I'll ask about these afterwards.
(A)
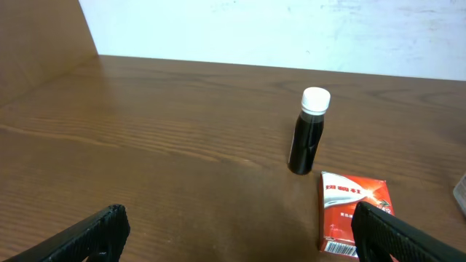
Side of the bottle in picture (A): right.
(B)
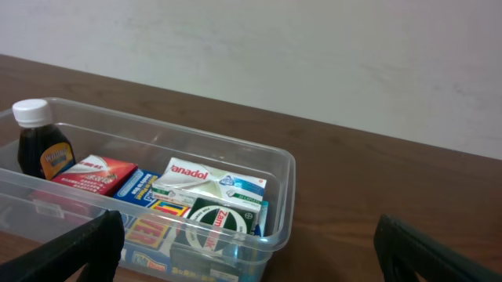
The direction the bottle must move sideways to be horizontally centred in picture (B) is right.
